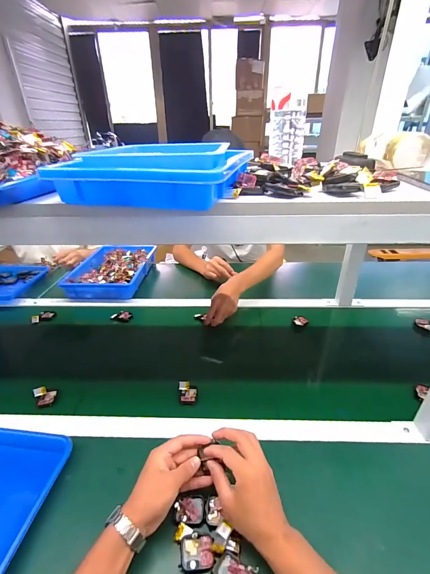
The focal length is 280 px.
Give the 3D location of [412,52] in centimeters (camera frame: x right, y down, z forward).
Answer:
(40.1, -47.5, 57.6)

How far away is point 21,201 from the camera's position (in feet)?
1.179

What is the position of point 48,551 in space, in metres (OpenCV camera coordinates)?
(-0.237, 0.376, 0.403)

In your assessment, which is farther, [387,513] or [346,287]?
[346,287]

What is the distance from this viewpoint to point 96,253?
1152 millimetres

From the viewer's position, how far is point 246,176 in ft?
1.237

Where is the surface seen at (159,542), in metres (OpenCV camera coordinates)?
(-0.075, 0.345, 0.383)

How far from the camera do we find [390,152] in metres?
0.498

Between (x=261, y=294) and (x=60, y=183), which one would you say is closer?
(x=60, y=183)

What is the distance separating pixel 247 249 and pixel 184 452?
87.9 cm

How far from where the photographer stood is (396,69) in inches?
23.72

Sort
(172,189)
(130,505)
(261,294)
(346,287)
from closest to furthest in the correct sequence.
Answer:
(172,189), (130,505), (346,287), (261,294)

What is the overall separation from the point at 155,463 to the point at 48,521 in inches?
7.68

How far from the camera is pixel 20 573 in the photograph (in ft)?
1.249

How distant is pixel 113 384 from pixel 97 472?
29.9 cm

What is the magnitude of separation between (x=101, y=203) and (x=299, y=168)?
26.1 cm

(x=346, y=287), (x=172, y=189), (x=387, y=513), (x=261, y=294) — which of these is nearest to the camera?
(x=172, y=189)

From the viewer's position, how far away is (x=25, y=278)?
3.283 ft

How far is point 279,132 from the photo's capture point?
1.862 feet

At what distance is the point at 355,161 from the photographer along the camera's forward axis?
57.5 cm

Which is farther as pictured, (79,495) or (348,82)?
(348,82)

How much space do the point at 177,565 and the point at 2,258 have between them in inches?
64.22

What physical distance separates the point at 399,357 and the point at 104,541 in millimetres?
819
